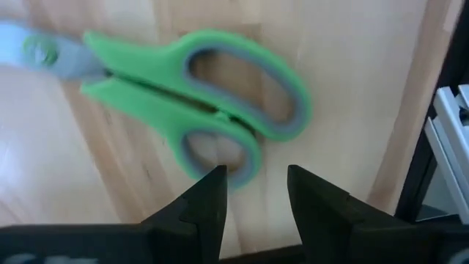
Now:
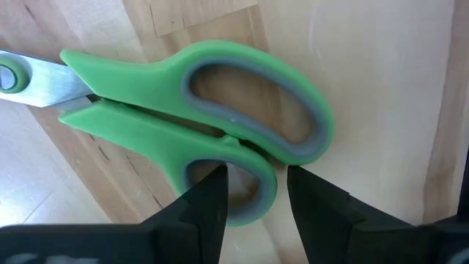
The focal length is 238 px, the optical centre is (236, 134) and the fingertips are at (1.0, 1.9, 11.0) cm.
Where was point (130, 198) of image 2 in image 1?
[121, 158]
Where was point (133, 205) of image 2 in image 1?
[121, 165]
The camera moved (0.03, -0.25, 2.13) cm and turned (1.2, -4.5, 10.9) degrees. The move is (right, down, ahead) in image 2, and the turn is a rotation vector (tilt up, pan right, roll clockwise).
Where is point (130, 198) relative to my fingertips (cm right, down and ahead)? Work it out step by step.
Match in image 1: (121, 158)
Lens distortion: small
Without the rotation = (121, 158) rotated by (-1.2, 4.5, -10.9) degrees = (150, 181)
Shift in x = 150 - 130 = 20 px
Pixels from centre = 150 - 236 = -86 px
Depth = (focal length · move right - pixels from centre · move ahead) / shift = (238 · 0.03 - (-86) · 2.13) / 20 = (7.14 - (-183.18)) / 20 = 190.32 / 20 = 9.5 cm
Right of the camera = (x - centre x) · depth / focal length = (130 - 236) · 9.5 / 238 = -4.2 cm
Down from the camera = (y - centre y) · depth / focal length = (198 - 134) · 9.5 / 238 = 2.6 cm
From the fingertips = (right, down, depth) - fingertips = (-4.2, 2.6, 9.5) - (1.0, 1.9, 11.0) = (-5.2, 0.7, -1.5) cm
Between the fingers? no
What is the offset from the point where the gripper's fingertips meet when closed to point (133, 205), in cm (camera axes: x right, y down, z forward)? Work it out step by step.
Match in image 1: (121, 165)
Lens distortion: small
Without the rotation = (121, 165) rotated by (-1.2, 4.5, -10.9) degrees = (151, 188)
Shift in x = 151 - 133 = 18 px
Pixels from centre = 151 - 236 = -85 px
Depth = (focal length · move right - pixels from centre · move ahead) / shift = (238 · 0.03 - (-85) · 2.13) / 18 = (7.14 - (-181.05)) / 18 = 188.19 / 18 = 10.5 cm
Right of the camera = (x - centre x) · depth / focal length = (133 - 236) · 10.5 / 238 = -4.5 cm
Down from the camera = (y - centre y) · depth / focal length = (205 - 134) · 10.5 / 238 = 3.1 cm
From the fingertips = (right, down, depth) - fingertips = (-4.5, 3.1, 10.5) - (1.0, 1.9, 11.0) = (-5.5, 1.2, -0.5) cm
Between the fingers? no
